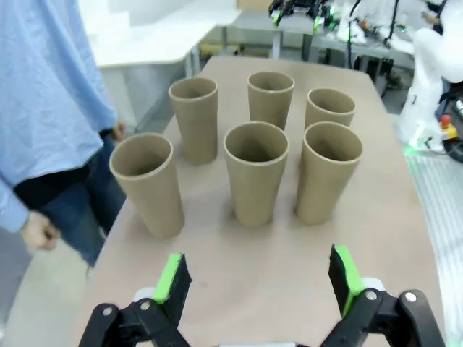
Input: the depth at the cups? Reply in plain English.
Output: From the viewpoint of this photo, the cups is 32.1 centimetres away.
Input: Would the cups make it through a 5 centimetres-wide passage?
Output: nope
